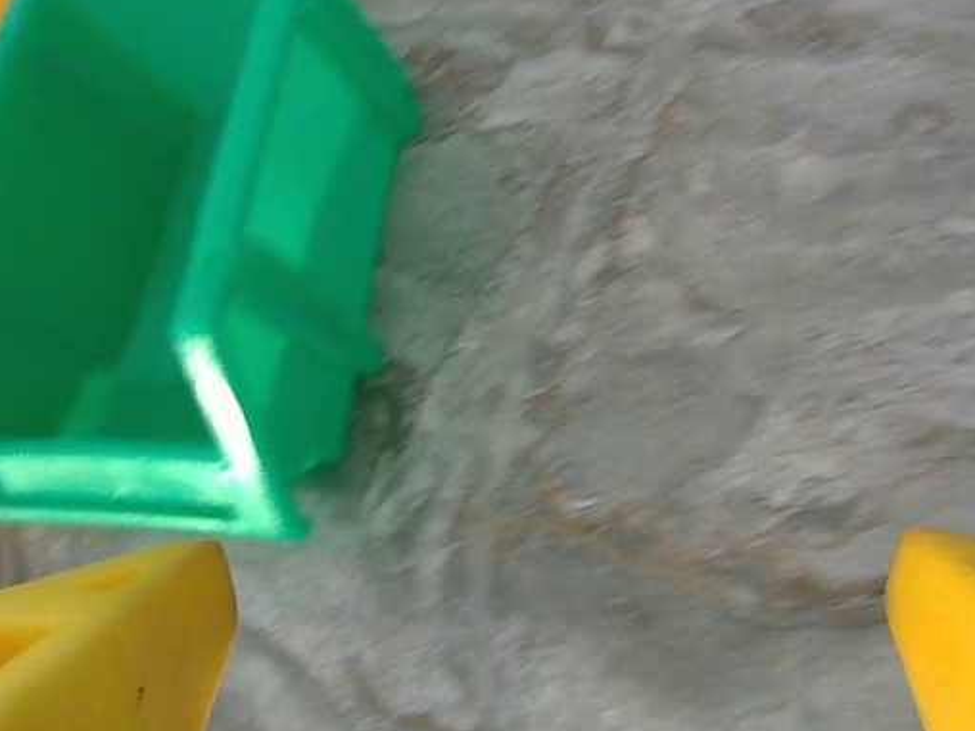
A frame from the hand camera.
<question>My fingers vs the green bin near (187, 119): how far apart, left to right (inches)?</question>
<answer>left 6</answer>
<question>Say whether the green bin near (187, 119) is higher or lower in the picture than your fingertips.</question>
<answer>higher</answer>
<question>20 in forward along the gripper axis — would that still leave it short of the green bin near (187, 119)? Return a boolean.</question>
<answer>false</answer>
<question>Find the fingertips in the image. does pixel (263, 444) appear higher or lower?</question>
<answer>higher</answer>
